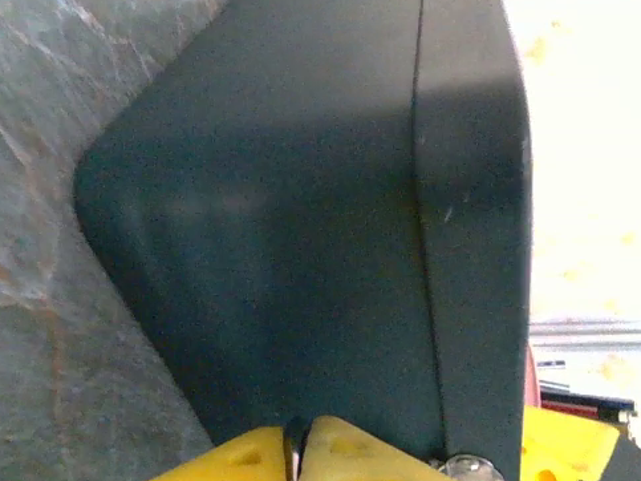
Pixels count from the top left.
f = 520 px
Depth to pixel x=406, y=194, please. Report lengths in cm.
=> Approximately 7.3 cm
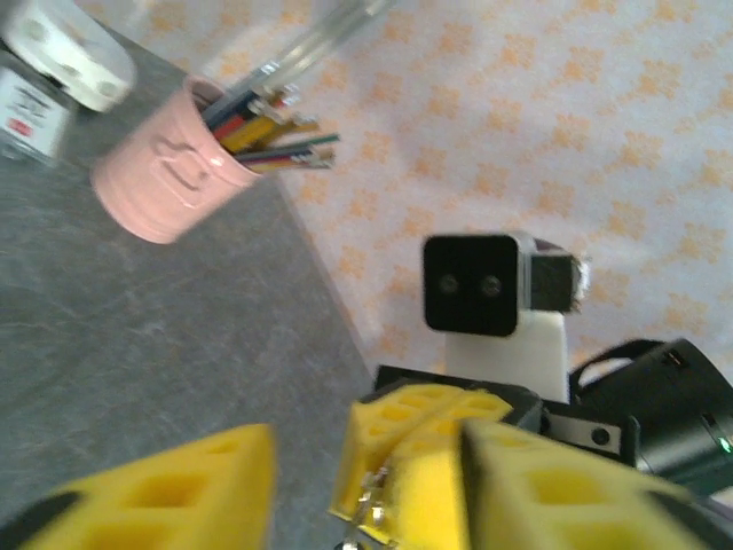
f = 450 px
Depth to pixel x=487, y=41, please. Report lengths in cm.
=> Approximately 65.5 cm
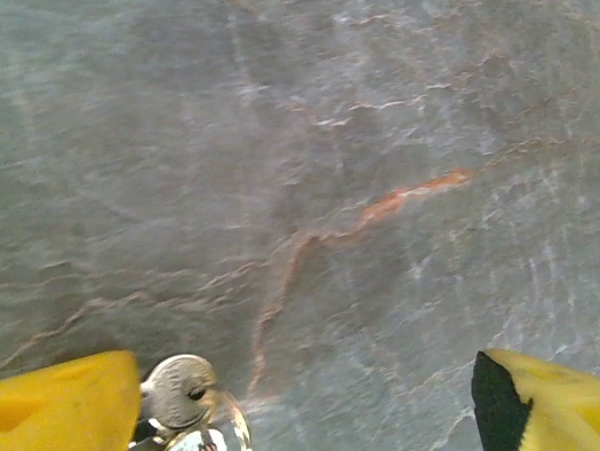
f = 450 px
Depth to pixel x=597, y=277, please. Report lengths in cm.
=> Approximately 21.3 cm
